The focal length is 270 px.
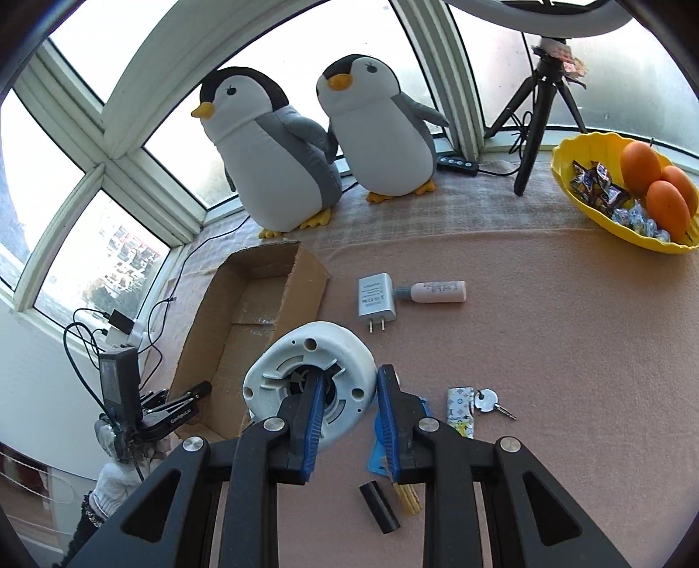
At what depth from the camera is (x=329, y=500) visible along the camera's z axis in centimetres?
21.0

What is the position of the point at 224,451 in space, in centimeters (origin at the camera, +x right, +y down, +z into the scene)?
(-3.8, 4.5, 6.7)

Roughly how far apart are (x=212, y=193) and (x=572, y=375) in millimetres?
788

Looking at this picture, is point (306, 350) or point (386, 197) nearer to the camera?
point (306, 350)

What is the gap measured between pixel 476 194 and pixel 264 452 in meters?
0.362

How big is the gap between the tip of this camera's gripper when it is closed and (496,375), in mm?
149

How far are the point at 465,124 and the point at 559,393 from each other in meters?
0.346

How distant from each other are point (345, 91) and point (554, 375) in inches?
14.19

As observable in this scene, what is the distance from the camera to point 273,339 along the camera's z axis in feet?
0.817

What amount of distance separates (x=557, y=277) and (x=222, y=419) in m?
0.430

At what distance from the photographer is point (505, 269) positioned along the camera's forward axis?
247 millimetres

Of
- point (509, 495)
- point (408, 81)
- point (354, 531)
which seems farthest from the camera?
point (408, 81)

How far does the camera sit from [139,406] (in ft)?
0.684

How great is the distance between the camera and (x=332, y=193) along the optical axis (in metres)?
0.390

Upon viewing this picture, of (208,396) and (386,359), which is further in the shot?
(208,396)

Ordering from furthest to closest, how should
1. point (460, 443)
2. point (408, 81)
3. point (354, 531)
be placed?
point (408, 81) > point (354, 531) > point (460, 443)

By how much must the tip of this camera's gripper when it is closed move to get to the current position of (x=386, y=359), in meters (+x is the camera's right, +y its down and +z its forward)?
(0.034, 0.017, 0.131)

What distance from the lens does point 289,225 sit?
42.5cm

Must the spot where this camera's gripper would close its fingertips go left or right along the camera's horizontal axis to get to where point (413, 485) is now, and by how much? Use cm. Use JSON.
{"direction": "right", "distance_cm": 5.2}

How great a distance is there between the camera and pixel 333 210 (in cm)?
42.2

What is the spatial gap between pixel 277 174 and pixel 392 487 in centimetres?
40.7

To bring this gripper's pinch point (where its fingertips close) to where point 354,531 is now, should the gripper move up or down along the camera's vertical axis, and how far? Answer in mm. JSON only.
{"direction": "down", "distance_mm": 173}

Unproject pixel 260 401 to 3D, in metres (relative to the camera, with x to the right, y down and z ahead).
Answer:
(-0.038, 0.041, 0.105)

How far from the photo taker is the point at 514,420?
0.590 feet

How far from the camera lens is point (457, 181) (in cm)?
33.7

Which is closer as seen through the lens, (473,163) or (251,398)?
(251,398)

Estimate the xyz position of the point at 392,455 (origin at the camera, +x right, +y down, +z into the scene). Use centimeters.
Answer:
(1.2, 4.5, 7.0)
